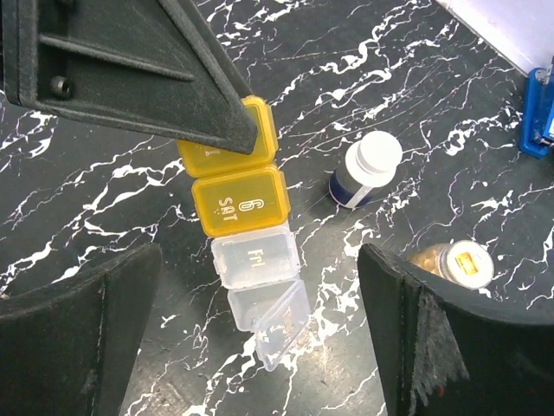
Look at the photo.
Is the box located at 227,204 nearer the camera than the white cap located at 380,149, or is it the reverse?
The box is in front.

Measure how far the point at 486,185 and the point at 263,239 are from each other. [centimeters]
It's about 36 centimeters.

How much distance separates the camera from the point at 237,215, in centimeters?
That's 15 centimeters.

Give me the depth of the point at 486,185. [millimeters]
409 millimeters, roughly.

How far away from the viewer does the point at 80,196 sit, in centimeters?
34 centimeters from the camera.

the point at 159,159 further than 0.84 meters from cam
no

